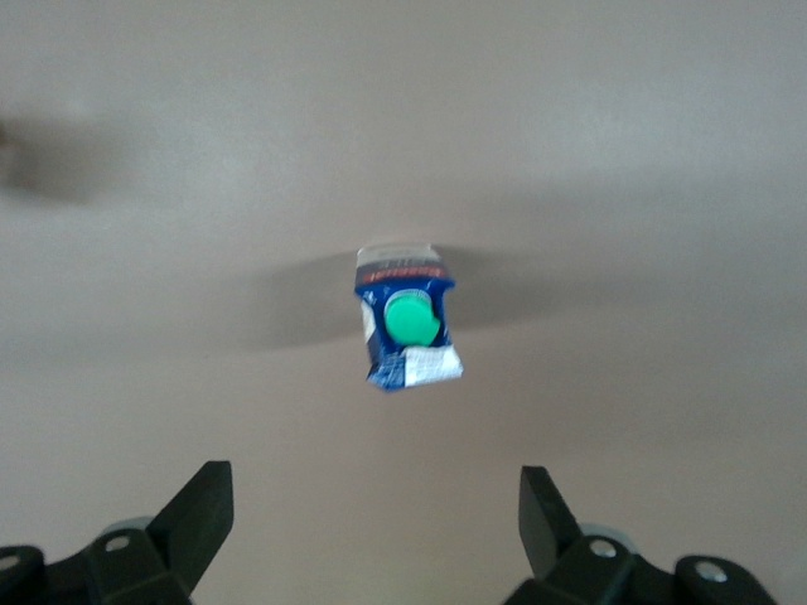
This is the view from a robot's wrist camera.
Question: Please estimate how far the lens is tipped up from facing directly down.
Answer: 14°

